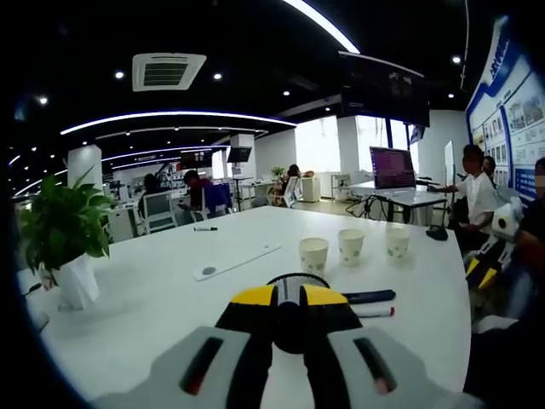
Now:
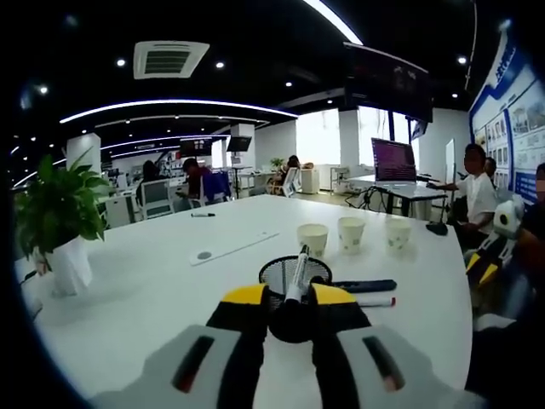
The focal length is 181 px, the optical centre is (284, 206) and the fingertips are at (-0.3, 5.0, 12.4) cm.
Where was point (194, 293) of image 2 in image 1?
[200, 308]
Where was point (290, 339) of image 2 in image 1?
[292, 351]
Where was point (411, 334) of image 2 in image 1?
[409, 341]
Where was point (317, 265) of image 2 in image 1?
[317, 281]
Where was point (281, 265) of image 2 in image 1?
[283, 282]
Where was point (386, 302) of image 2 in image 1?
[384, 312]
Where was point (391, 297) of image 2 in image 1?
[390, 307]
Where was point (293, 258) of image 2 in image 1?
[294, 275]
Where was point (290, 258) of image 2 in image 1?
[292, 275]
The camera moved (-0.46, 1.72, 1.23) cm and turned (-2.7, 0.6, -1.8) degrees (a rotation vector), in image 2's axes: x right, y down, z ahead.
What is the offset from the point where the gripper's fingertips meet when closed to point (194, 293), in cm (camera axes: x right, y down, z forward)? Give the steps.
Match in image 1: (200, 308)
Lens distortion: too large to triangulate
Estimated depth ≈ 28.9 cm
Right of the camera ≈ -17.5 cm
Down from the camera ≈ 16.8 cm
Offset = (right, down, depth) - fingertips = (-17.5, 16.8, 28.9) - (-0.3, 5.0, 12.4) = (-17.2, 11.8, 16.5) cm
Between the fingers? no
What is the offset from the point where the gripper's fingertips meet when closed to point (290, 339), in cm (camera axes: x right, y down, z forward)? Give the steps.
Match in image 1: (292, 351)
Lens distortion: too large to triangulate
Estimated depth ≈ 19.4 cm
Right of the camera ≈ 0.8 cm
Down from the camera ≈ 17.8 cm
Offset = (right, down, depth) - fingertips = (0.8, 17.8, 19.4) - (-0.3, 5.0, 12.4) = (1.1, 12.8, 7.0) cm
Between the fingers? no
